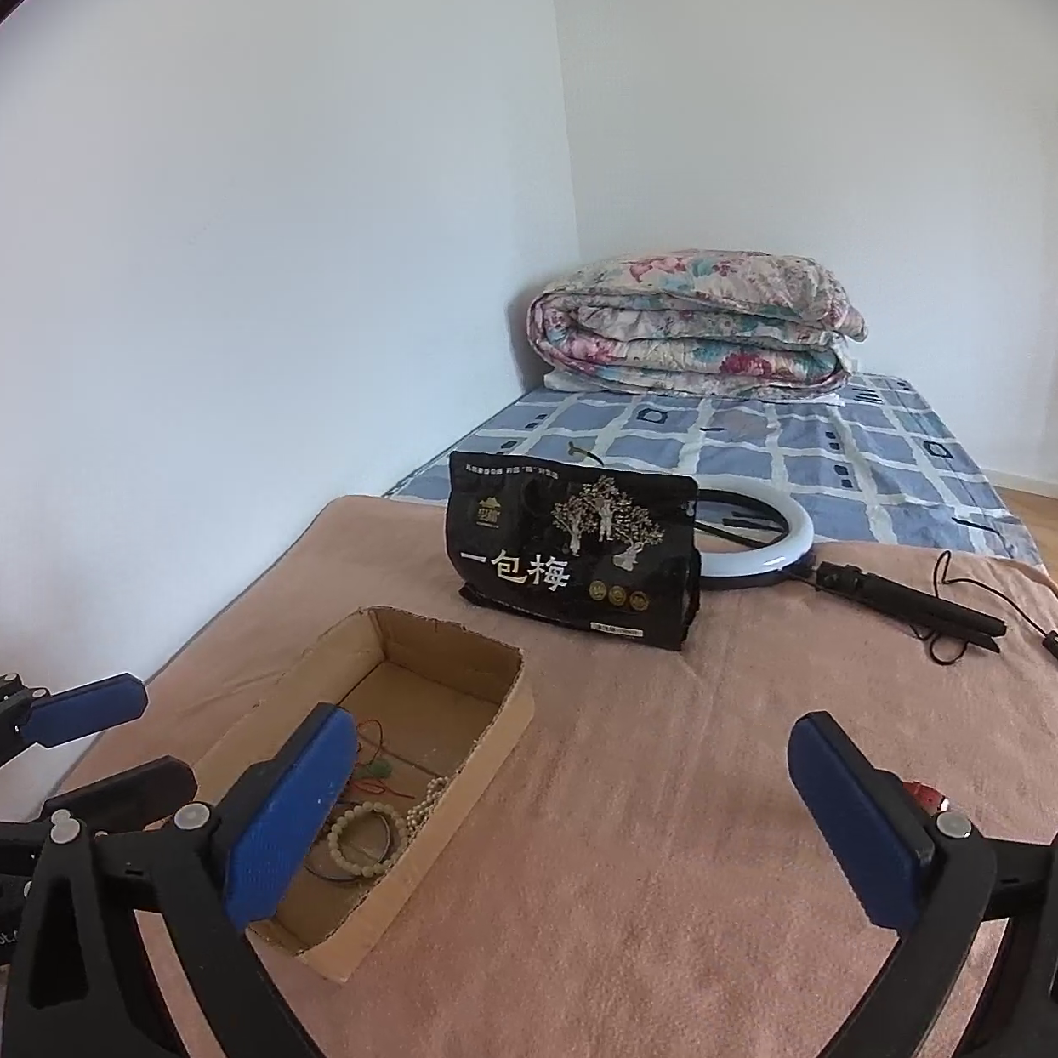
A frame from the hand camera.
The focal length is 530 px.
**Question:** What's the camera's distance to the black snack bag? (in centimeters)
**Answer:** It's 44.3 cm away.

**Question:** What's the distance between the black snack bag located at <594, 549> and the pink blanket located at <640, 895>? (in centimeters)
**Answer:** The distance is about 27.5 cm.

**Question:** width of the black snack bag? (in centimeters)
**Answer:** Close to 14.3 cm.

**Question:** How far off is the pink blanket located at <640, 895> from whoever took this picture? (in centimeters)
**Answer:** Roughly 26.2 cm.

